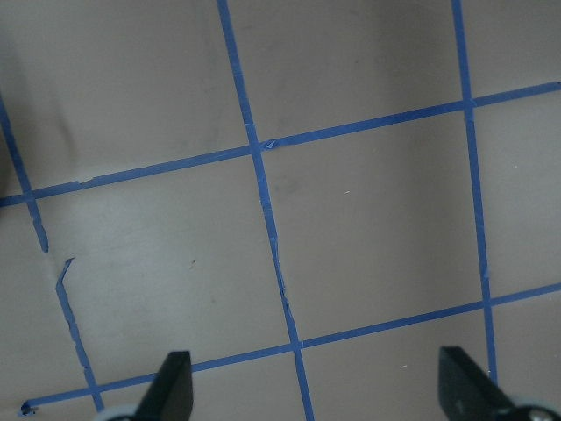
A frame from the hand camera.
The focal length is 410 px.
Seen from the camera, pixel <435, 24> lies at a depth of forty-two centimetres.
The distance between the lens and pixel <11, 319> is forty-five centimetres.
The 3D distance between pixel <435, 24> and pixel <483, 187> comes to eighteen centimetres.
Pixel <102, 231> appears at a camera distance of forty-four centimetres.
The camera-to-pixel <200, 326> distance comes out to forty-seven centimetres.
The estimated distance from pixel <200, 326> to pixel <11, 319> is twenty-one centimetres.
